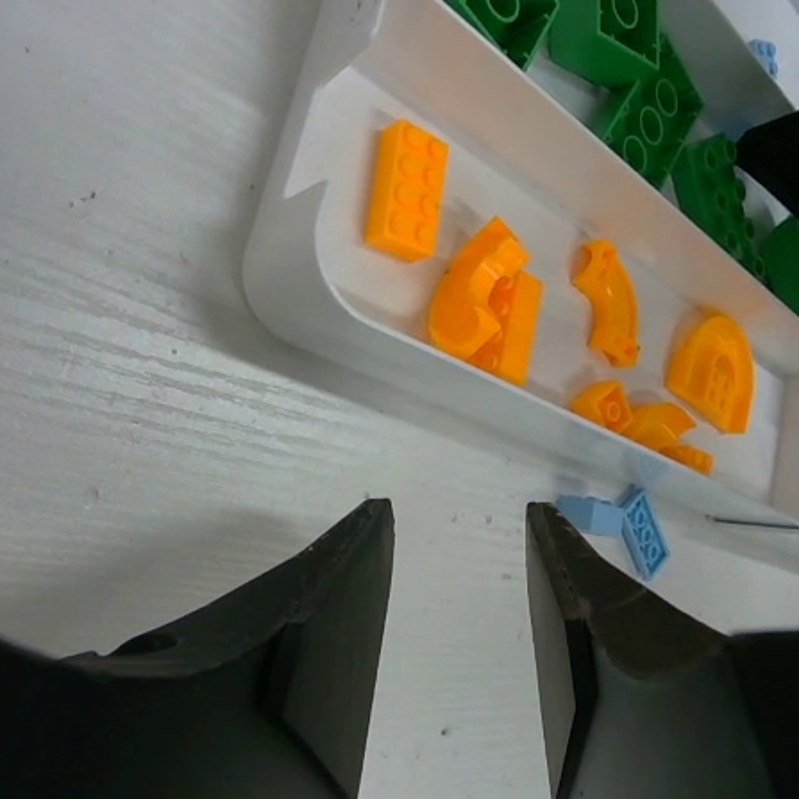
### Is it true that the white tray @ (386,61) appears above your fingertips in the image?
Yes.

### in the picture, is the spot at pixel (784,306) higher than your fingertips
Yes.

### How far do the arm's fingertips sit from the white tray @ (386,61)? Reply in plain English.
The white tray lies roughly 11.9 cm from the fingertips.

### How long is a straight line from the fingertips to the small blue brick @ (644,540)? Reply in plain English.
From the end effector fingertips to the small blue brick @ (644,540) it is 12.8 cm.

